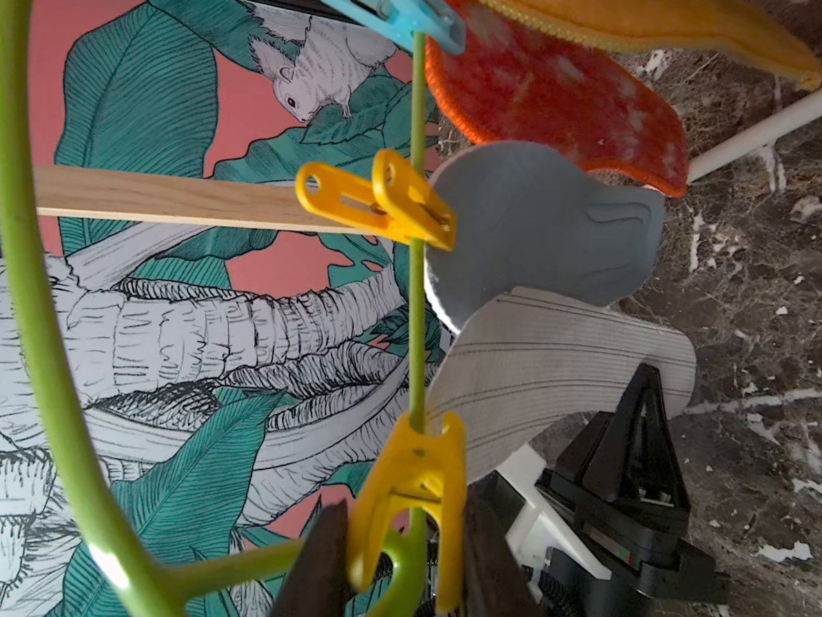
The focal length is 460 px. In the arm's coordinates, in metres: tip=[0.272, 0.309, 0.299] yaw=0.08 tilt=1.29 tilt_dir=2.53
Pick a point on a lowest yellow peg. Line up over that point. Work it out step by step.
Lowest yellow peg: at (416, 491)
Where the gripper would land: (401, 523)
Gap right in the picture ≈ -0.010 m (as if seen from straight overhead; perspective puts the point's pixel right of the landing spot)
Gap up in the picture ≈ 0.003 m
Picture right, in the arm's axes = (cos(yaw), sin(yaw)) = (cos(0.08), sin(0.08)) = (0.997, 0.080)
Picture up, in the arm's axes = (-sin(yaw), cos(yaw)) = (-0.080, 0.997)
Move = gap right × picture right + gap up × picture up = -0.010 × (0.997, 0.080) + 0.003 × (-0.080, 0.997) = (-0.010, 0.002) m
Goal = tip + move = (0.272, 0.309) + (-0.010, 0.002) = (0.262, 0.311) m
Length of the move = √((-0.010)² + 0.002²) = 0.010 m
Lined up to begin with (within 0.02 m)? 0.010 < 0.02, so yes
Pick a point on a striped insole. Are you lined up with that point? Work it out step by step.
Striped insole: at (545, 362)
Where the gripper would land: (401, 523)
Gap right in the picture ≈ -0.082 m (as if seen from straight overhead; perspective puts the point's pixel right of the landing spot)
Gap up in the picture ≈ 0.030 m
Picture right, in the arm's axes = (cos(yaw), sin(yaw)) = (cos(0.08), sin(0.08)) = (0.997, 0.080)
Picture up, in the arm's axes = (-sin(yaw), cos(yaw)) = (-0.080, 0.997)
Move = gap right × picture right + gap up × picture up = -0.082 × (0.997, 0.080) + 0.030 × (-0.080, 0.997) = (-0.084, 0.023) m
Goal = tip + move = (0.272, 0.309) + (-0.084, 0.023) = (0.188, 0.332) m
Length of the move = √((-0.084)² + 0.023²) = 0.087 m
Lined up (within 0.02 m)? 0.087 ≥ 0.02, so no
